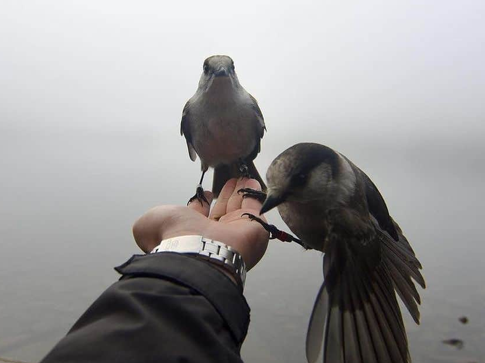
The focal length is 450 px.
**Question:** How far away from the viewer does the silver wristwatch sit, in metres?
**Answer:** approximately 0.316 meters

